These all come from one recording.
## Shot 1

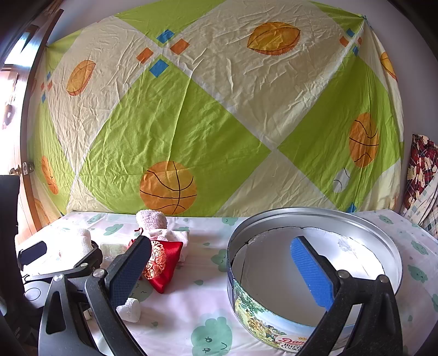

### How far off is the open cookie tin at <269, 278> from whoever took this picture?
The open cookie tin at <269, 278> is at a depth of 22.0 cm.

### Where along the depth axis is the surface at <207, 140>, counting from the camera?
The estimated depth of the surface at <207, 140> from the camera is 34.7 cm.

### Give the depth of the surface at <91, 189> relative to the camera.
From where the picture was taken, the surface at <91, 189> is about 39.7 cm away.

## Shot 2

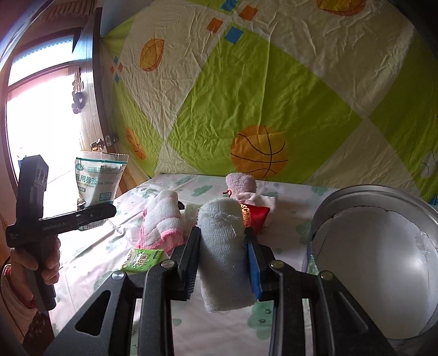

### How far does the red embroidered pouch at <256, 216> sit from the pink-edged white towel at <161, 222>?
The distance from the pink-edged white towel at <161, 222> to the red embroidered pouch at <256, 216> is 15.1 cm.

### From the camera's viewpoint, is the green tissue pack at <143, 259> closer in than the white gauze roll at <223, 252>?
Nope

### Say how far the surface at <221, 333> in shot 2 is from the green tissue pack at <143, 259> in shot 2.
The vector from the surface at <221, 333> in shot 2 to the green tissue pack at <143, 259> in shot 2 has a length of 15.1 cm.

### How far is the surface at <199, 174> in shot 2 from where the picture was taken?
The distance between the lens and the surface at <199, 174> in shot 2 is 55.8 cm.

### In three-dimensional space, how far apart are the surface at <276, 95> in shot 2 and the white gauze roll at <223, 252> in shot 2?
The actual distance between the surface at <276, 95> in shot 2 and the white gauze roll at <223, 252> in shot 2 is close to 32.0 cm.

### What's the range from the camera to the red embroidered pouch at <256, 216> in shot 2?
The distance from the camera to the red embroidered pouch at <256, 216> in shot 2 is 23.3 cm.

